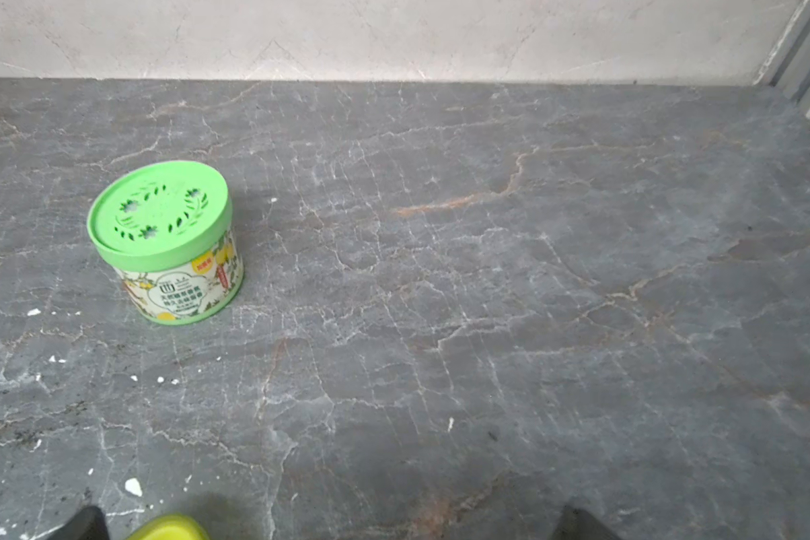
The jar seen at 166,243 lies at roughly 208mm from the camera.
